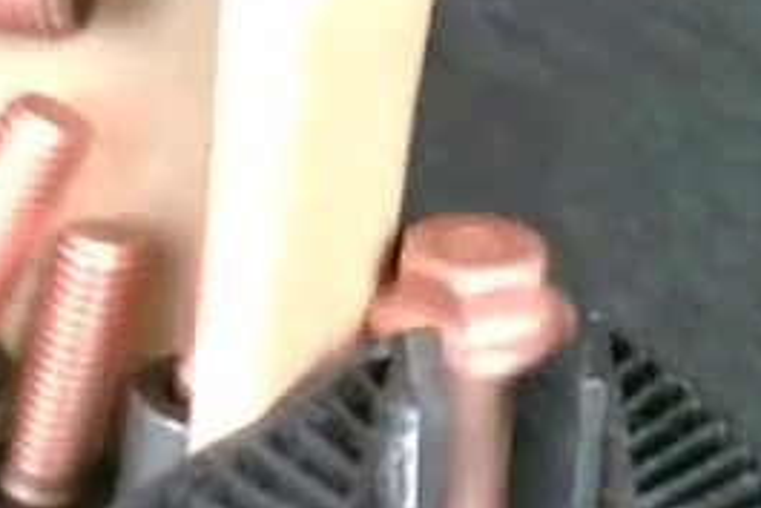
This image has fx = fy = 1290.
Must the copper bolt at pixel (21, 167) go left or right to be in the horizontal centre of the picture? Right.
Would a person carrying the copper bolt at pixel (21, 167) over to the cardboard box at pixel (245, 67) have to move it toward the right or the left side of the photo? Right.
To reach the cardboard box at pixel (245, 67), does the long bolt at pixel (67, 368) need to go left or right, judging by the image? Right.
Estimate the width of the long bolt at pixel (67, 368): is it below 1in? Yep.
